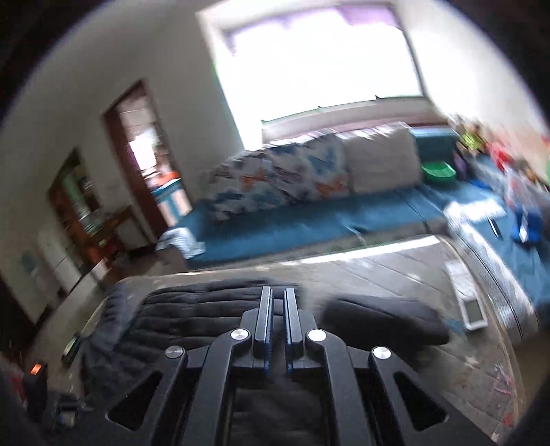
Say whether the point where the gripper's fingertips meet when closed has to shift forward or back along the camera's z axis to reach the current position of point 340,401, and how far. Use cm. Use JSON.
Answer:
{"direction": "back", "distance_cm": 8.4}

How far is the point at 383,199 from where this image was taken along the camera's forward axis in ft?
4.324

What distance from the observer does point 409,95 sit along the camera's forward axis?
1.718 meters

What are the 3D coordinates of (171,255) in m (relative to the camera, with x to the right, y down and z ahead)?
(-0.735, 0.126, 1.352)

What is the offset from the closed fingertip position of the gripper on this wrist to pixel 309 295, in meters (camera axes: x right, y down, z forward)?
(0.061, 0.076, 0.262)

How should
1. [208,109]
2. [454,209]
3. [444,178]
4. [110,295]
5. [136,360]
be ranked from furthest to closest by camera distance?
[208,109] → [444,178] → [454,209] → [110,295] → [136,360]

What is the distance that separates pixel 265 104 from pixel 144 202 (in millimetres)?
1905

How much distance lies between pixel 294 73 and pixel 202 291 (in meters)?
2.523

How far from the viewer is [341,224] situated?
1.214 meters

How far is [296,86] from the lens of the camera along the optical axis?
6.574 feet

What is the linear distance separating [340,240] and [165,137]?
6.164 ft

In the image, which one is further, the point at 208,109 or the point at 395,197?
the point at 208,109

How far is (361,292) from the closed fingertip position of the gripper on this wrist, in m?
0.285

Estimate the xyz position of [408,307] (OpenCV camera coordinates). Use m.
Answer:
(0.142, 0.076, 0.186)

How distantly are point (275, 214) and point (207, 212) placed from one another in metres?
0.596

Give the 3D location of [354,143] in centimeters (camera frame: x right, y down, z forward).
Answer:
(57.3, -69.3, 138.1)

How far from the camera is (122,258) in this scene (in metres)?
2.313

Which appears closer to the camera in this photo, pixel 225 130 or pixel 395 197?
pixel 395 197

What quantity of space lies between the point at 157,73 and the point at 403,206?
2429mm

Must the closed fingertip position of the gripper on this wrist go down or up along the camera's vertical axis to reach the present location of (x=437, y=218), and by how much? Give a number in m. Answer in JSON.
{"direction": "up", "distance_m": 0.142}

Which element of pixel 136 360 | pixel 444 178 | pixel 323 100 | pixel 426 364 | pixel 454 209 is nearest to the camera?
pixel 426 364

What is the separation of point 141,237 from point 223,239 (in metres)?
1.723

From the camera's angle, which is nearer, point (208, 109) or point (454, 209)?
point (454, 209)

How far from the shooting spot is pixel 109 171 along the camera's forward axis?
196.5cm

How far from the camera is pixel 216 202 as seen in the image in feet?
5.729

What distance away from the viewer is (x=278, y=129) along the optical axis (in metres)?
2.170

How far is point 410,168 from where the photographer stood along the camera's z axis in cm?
132.2
